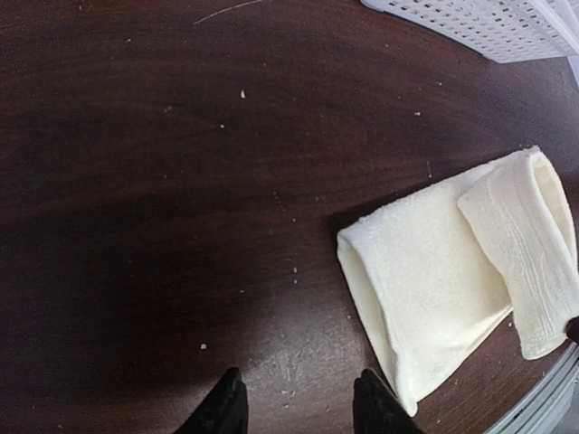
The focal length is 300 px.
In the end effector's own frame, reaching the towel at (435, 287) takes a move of 8 cm to the right, 2 cm down and 8 cm forward.
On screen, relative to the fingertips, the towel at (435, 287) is higher.
